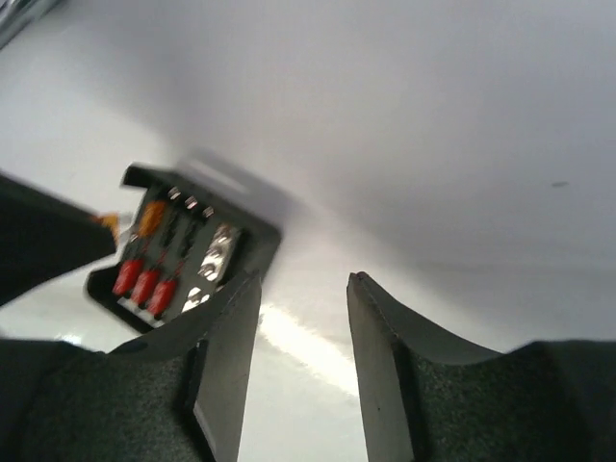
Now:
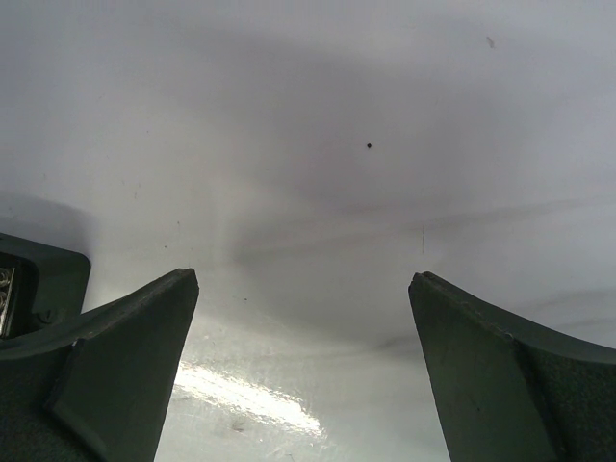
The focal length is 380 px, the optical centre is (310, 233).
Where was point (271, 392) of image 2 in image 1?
hidden
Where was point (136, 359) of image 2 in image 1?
on the gripper
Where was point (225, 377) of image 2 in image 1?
hidden
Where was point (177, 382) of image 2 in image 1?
[329, 347]
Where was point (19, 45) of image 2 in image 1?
[256, 42]
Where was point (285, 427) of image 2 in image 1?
hidden
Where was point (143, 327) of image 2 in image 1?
on the gripper
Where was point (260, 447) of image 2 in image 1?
hidden
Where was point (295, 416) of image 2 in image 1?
hidden
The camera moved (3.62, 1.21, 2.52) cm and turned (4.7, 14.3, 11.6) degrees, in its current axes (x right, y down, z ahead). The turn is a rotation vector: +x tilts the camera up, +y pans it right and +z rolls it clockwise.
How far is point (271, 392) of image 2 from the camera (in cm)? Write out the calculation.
In image 1: hidden, so can't triangulate
Depth ≈ 17.4 cm
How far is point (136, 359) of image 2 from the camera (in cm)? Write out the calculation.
In image 1: it moves with the camera, so can't triangulate
Depth ≈ 10.1 cm
